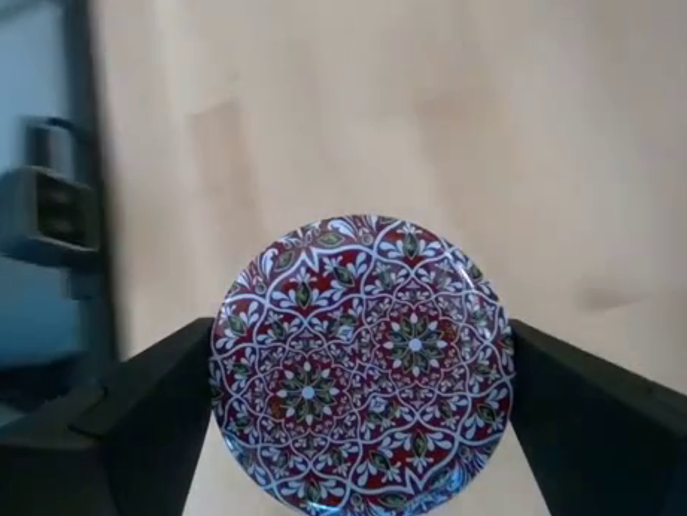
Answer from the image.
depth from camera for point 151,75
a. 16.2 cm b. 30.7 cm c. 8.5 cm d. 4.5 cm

b.

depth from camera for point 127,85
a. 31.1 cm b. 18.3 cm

a.

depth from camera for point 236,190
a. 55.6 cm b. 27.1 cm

b.

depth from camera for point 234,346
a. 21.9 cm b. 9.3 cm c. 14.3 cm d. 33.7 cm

b.

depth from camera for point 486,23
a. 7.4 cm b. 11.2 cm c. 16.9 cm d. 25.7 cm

d.

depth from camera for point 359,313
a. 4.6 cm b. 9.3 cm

b.

